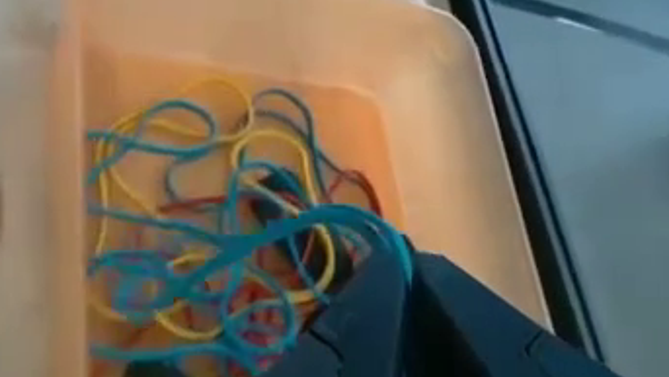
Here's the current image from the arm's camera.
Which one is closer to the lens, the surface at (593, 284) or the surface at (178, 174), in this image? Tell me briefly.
The surface at (178, 174), I think.
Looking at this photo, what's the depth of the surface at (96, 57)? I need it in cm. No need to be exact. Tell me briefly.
Close to 27 centimetres.
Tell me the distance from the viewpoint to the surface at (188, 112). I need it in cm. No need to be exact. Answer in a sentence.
I'd say 28 centimetres.
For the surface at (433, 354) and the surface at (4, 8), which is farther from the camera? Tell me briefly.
The surface at (4, 8).
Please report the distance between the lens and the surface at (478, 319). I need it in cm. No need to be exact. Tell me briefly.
Around 8 centimetres.
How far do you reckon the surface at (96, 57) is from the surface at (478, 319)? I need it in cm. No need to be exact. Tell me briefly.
approx 24 centimetres
